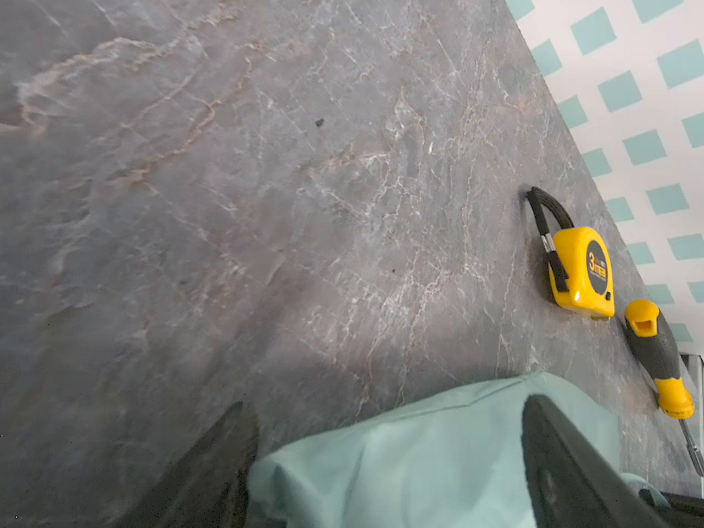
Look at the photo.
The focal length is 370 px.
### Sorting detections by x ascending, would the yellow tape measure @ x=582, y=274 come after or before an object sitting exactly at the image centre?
after

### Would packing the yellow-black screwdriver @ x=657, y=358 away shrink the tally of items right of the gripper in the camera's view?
yes

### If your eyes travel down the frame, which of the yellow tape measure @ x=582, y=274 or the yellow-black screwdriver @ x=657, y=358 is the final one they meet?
the yellow-black screwdriver

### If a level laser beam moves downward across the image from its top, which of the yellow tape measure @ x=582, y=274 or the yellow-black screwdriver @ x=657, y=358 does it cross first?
the yellow tape measure

